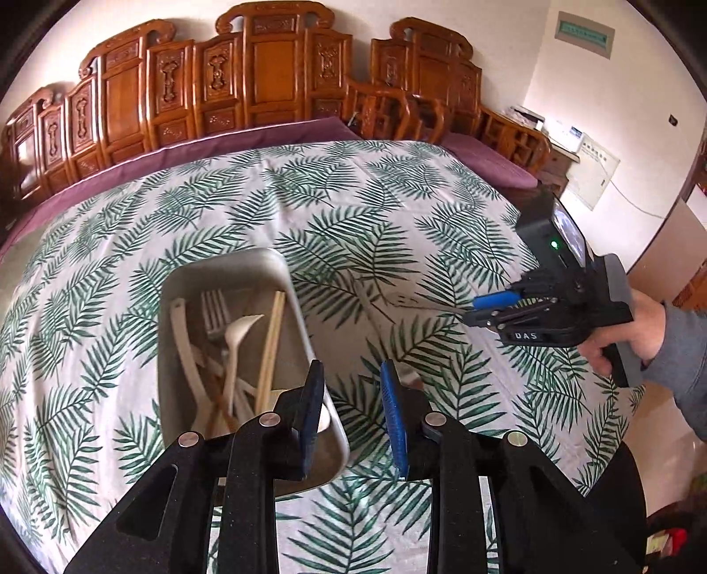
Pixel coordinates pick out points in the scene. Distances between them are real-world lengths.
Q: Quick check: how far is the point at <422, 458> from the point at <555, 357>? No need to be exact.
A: 32 cm.
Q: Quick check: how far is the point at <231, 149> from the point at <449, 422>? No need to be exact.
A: 100 cm.
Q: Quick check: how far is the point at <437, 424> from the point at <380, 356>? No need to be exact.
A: 18 cm.
